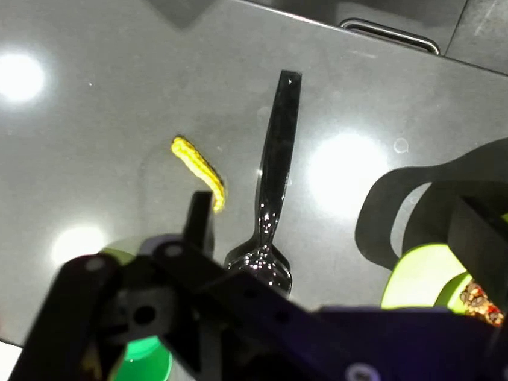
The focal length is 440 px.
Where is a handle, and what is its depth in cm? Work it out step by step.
Position in the image: (281, 131)
Edge pixels: (260, 246), (292, 71)
Span in the image = √((292 − 260)² + (246 − 71)²) = 178 px
True span ≈ 15.0 cm
Depth = focal length × true span ÷ span in the image = 440 × 15.0 ÷ 178 = 37.1 cm
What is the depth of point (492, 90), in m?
0.334
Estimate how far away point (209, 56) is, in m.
0.344
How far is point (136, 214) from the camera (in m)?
0.388
